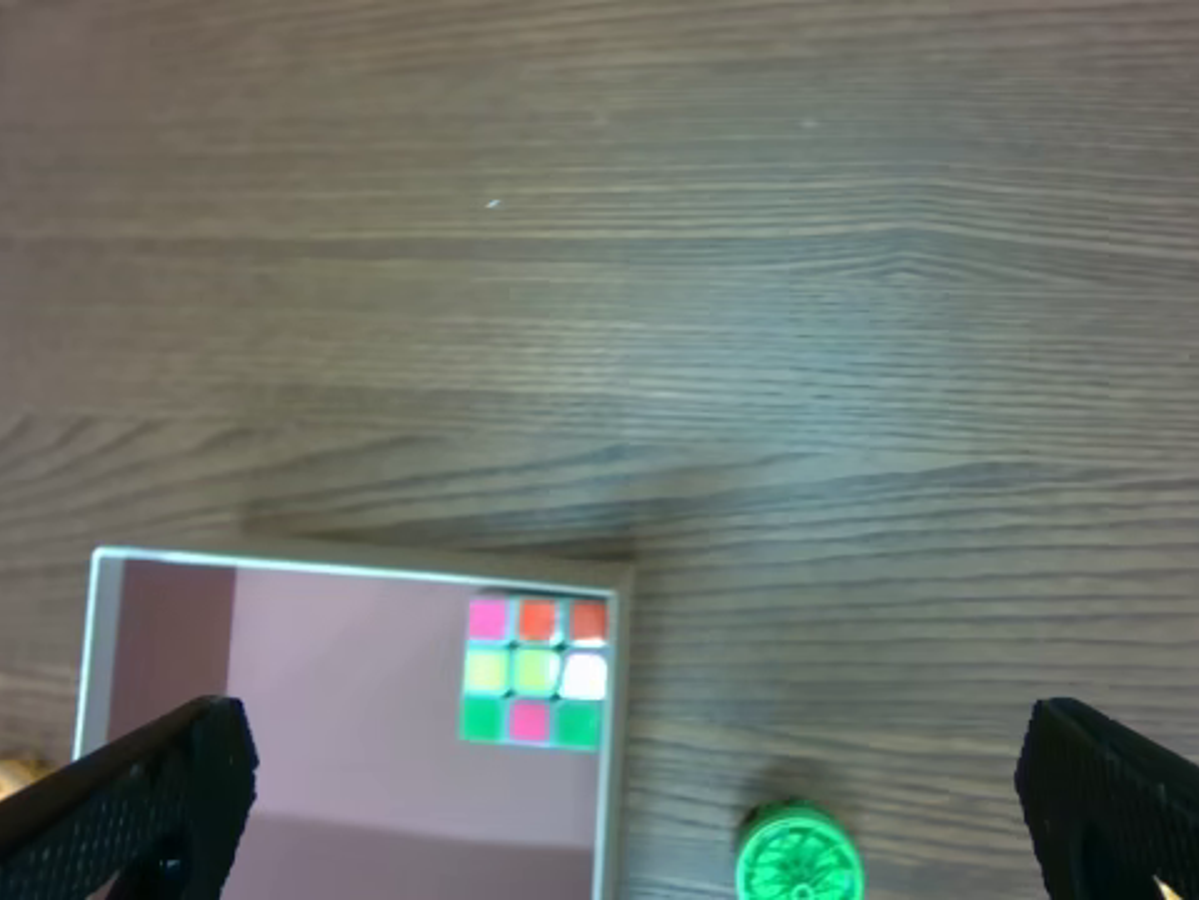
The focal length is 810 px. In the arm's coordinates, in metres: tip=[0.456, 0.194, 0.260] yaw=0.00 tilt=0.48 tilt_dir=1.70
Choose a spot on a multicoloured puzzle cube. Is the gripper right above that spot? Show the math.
Multicoloured puzzle cube: pixel (538, 636)
Going straight down, the gripper lands at: (666, 557)
Offset right in the image ≈ -0.046 m
Offset up in the image ≈ -0.026 m
Image right, in the arm's axes = (cos(yaw), sin(yaw)) = (cos(0.00), sin(0.00)) = (1.000, 0.000)
Image up, in the arm's axes = (-sin(yaw), cos(yaw)) = (0.000, 1.000)
Move = offset right * image right + offset up * image up = -0.046 * (1.000, 0.000) + (-0.026) * (0.000, 1.000) = (-0.046, -0.026) m
Goal = tip + move = (0.456, 0.194) + (-0.046, -0.026) = (0.410, 0.168) m
Length of the move = sqrt((-0.046)^2 + (-0.026)^2) = 0.053 m
Lined up (within 0.02 m)? 0.053 >= 0.02, so no
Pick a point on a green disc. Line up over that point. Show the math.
Green disc: pixel (798, 863)
Going straight down, the gripper lands at: (666, 557)
Offset right in the image ≈ 0.055 m
Offset up in the image ≈ -0.121 m
Image right, in the arm's axes = (cos(yaw), sin(yaw)) = (cos(0.00), sin(0.00)) = (1.000, 0.000)
Image up, in the arm's axes = (-sin(yaw), cos(yaw)) = (0.000, 1.000)
Move = offset right * image right + offset up * image up = 0.055 * (1.000, 0.000) + (-0.121) * (0.000, 1.000) = (0.055, -0.121) m
Goal = tip + move = (0.456, 0.194) + (0.055, -0.121) = (0.511, 0.073) m
Length of the move = sqrt(0.055^2 + (-0.121)^2) = 0.133 m
Lined up before moving (within 0.02 m)? 0.133 >= 0.02, so no
